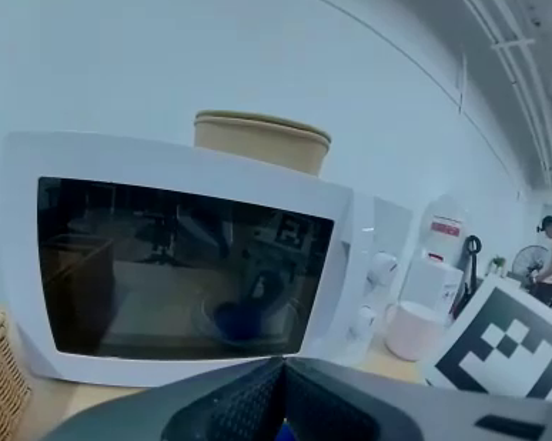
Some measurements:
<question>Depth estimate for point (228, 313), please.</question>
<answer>7.8 inches.</answer>
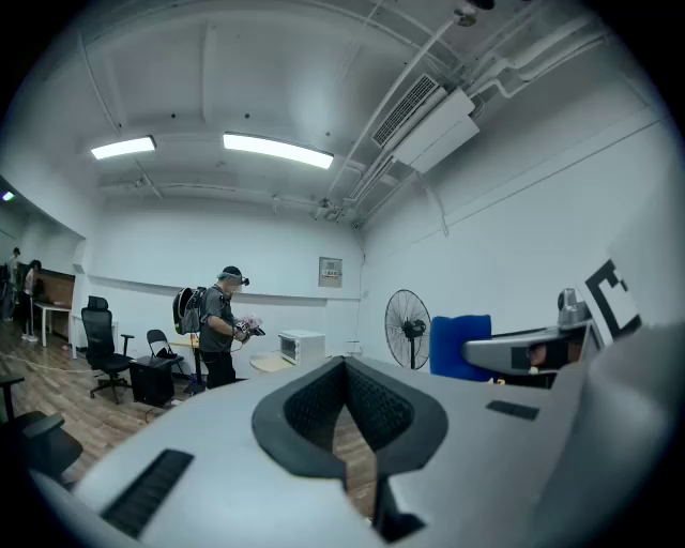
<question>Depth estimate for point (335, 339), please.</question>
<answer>116.5 inches.</answer>
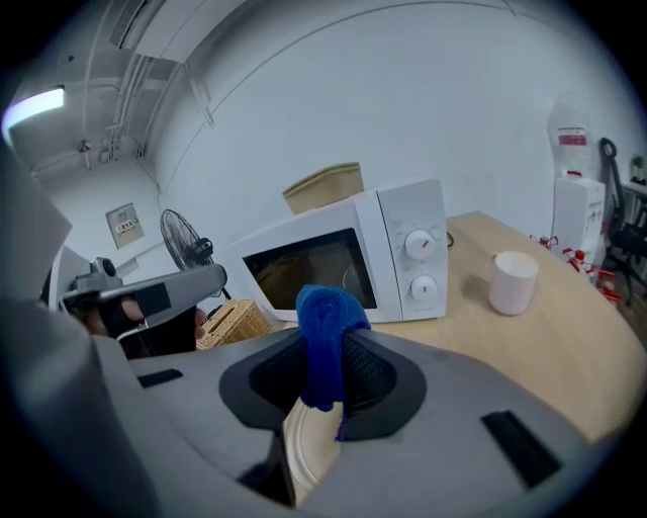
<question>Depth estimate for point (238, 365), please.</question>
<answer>2.1 inches.</answer>
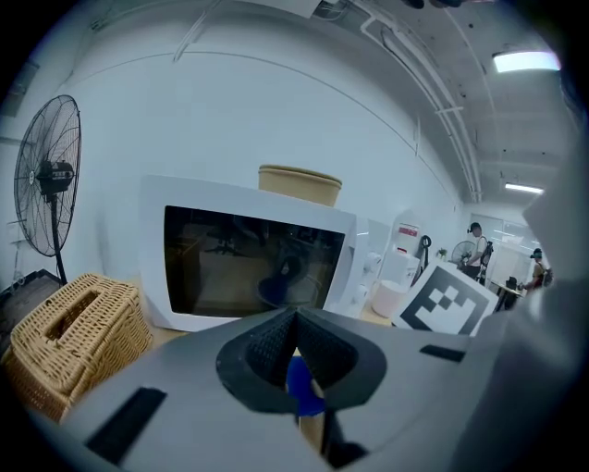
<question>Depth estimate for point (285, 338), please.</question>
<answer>3.4 inches.</answer>
